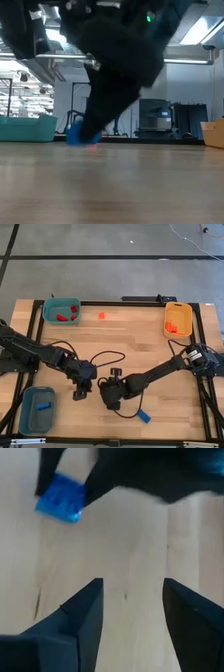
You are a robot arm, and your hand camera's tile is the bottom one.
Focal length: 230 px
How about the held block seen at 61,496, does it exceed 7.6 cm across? Nope
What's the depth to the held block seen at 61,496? 185 mm
